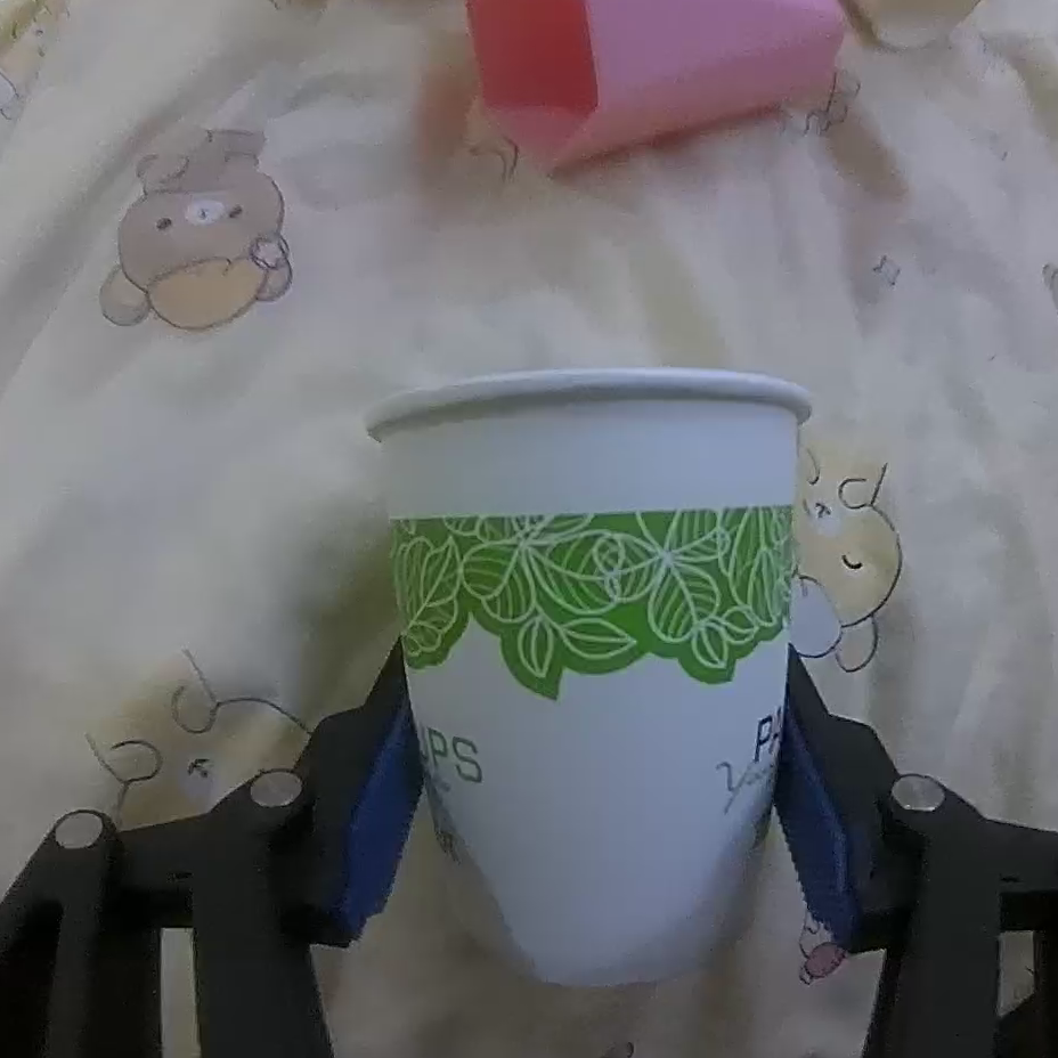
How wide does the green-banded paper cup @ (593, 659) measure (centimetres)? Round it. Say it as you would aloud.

five centimetres

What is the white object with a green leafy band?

a paper cup

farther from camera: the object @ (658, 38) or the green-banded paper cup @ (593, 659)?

the object @ (658, 38)

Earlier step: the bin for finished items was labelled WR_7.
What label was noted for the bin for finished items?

WR_7

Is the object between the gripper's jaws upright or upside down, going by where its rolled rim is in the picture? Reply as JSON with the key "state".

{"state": "upright"}

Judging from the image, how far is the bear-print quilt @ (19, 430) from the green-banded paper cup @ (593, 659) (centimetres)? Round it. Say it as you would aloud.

fifteen centimetres

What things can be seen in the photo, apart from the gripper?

a paper cup, a pink object, patterned cloth

